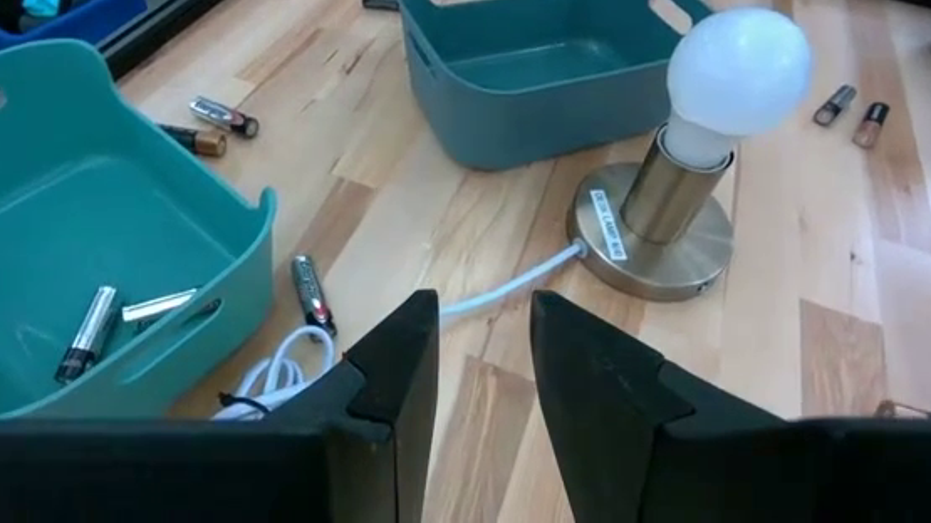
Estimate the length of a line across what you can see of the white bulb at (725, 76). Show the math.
Actual size: about 5.7 cm
Opposite edges: (692, 26), (761, 131)
Size in the image = sqrt((761 - 692)^2 + (131 - 26)^2) = 126 px
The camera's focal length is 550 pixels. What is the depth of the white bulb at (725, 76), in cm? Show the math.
Distance = focal length * actual size / size in the image = 550 * 5.7 / 126 = 24.9 cm
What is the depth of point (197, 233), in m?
0.319
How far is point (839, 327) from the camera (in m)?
0.313
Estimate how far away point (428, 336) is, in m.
0.087
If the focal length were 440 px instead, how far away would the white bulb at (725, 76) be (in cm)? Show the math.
Distance = focal length * actual size / size in the image = 440 * 5.7 / 126 = 19.9 cm
